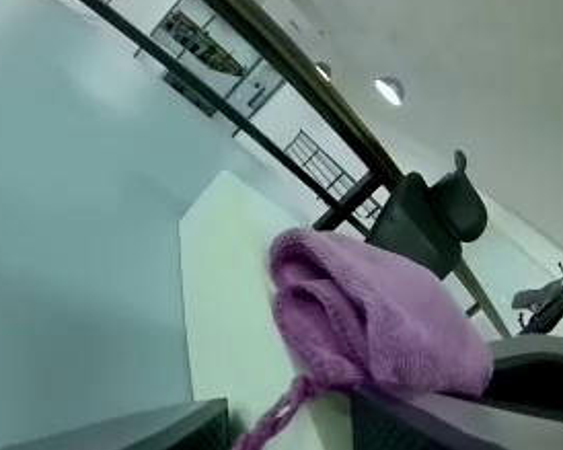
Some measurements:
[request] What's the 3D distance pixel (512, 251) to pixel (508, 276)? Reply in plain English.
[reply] Measured point to point, pixel (512, 251) and pixel (508, 276) are 0.38 metres apart.
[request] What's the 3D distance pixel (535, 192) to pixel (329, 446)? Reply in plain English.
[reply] Measured point to point, pixel (535, 192) and pixel (329, 446) are 4.49 metres apart.
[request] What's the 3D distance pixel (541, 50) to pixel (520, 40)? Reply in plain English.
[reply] Measured point to point, pixel (541, 50) and pixel (520, 40) are 0.26 metres apart.
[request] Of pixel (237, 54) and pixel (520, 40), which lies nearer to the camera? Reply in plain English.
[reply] Of pixel (237, 54) and pixel (520, 40), the shallower in depth is pixel (520, 40).
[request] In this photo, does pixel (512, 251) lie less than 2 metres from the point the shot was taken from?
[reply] No.
